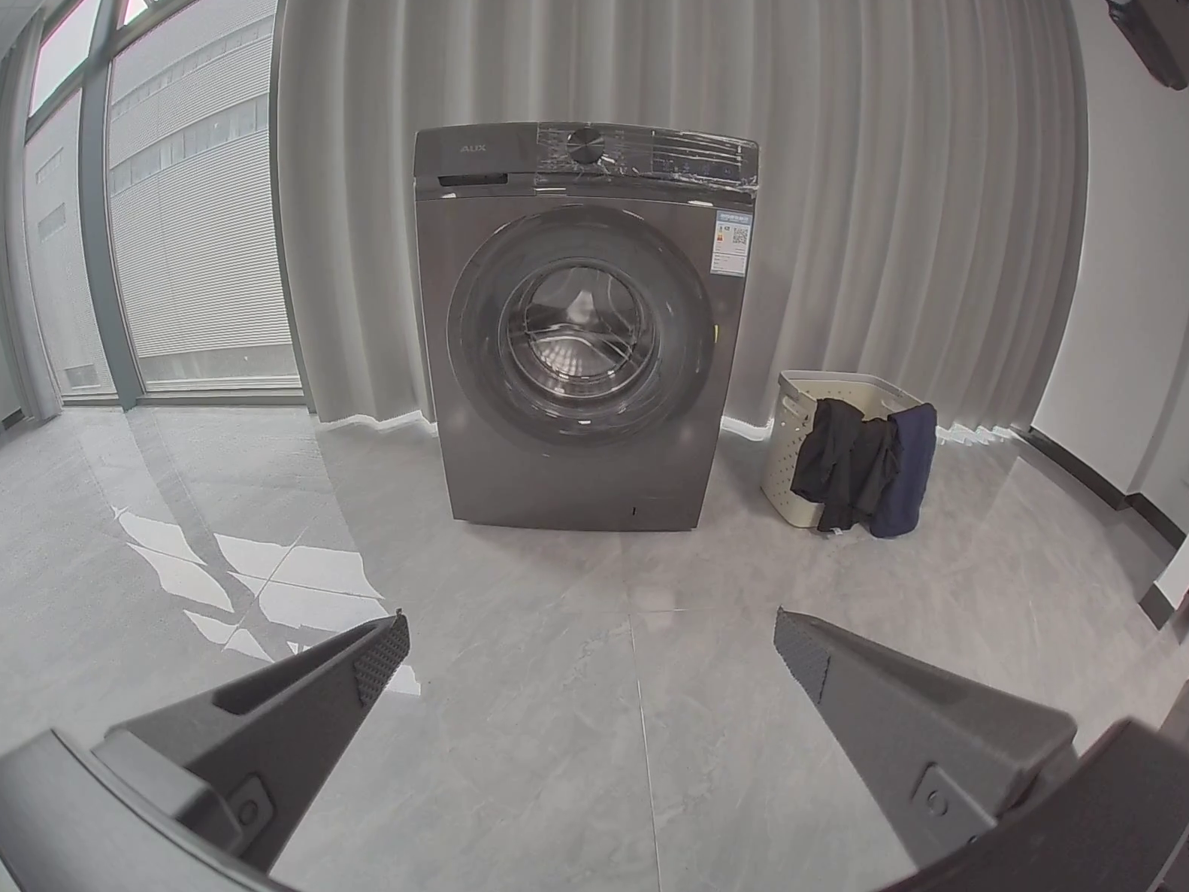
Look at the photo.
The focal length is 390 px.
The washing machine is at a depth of 640 mm.
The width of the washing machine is 585 mm.
